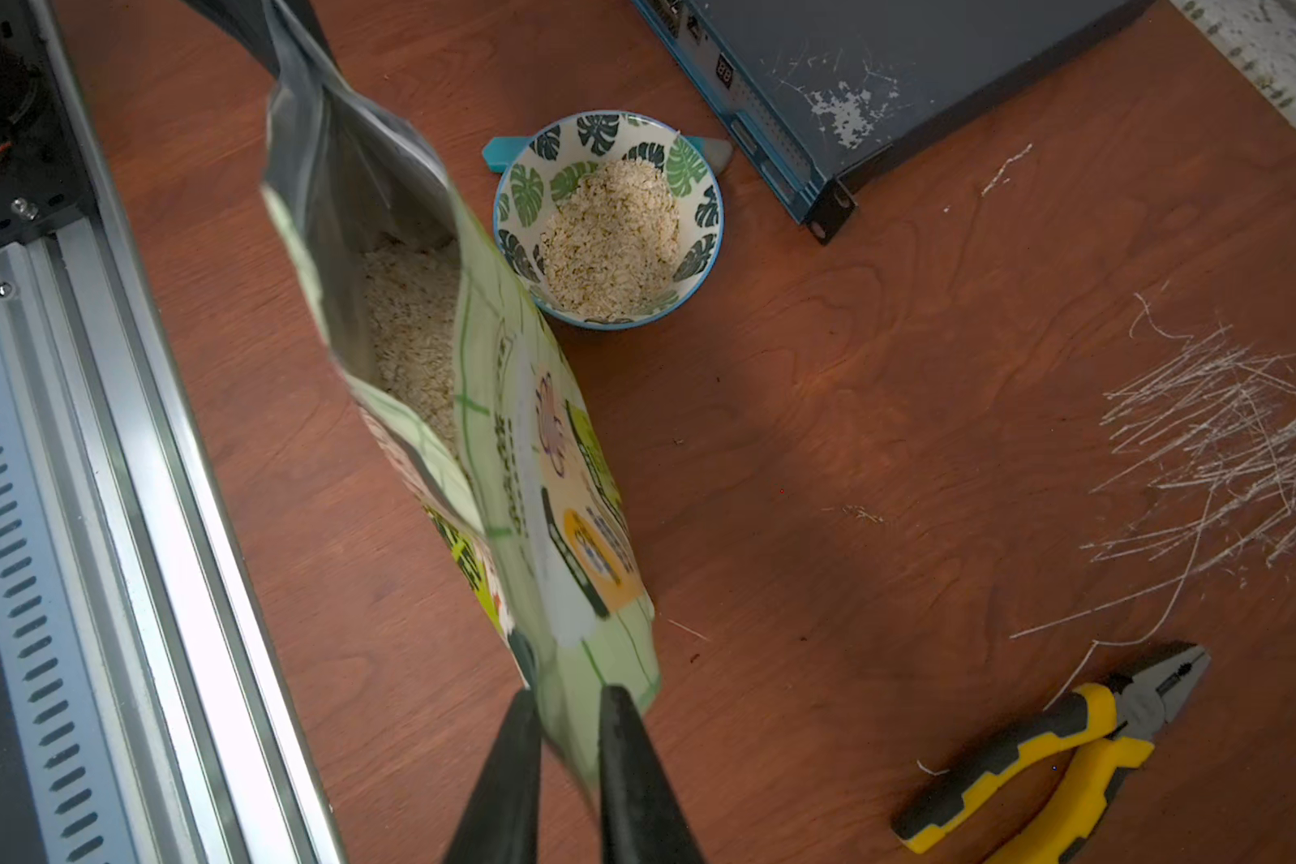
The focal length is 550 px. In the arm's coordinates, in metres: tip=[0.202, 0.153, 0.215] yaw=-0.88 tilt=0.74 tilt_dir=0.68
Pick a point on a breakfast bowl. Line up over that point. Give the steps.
Breakfast bowl: pixel (599, 138)
Where the gripper would land: (575, 625)
Gap right in the image ≈ 0.013 m
Gap up in the image ≈ 0.257 m
Image right, in the arm's axes = (cos(yaw), sin(yaw)) = (cos(-0.88), sin(-0.88)) = (0.637, -0.771)
Image up, in the arm's axes = (-sin(yaw), cos(yaw)) = (0.771, 0.637)
Move = gap right × image right + gap up × image up = 0.013 × (0.637, -0.771) + 0.257 × (0.771, 0.637) = (0.206, 0.154) m
Target = tip + move = (0.202, 0.153) + (0.206, 0.154) = (0.408, 0.307) m
Distance to move = √(0.206² + 0.154²) = 0.257 m
Already lined up (within 0.02 m)? 0.257 ≥ 0.02, so no
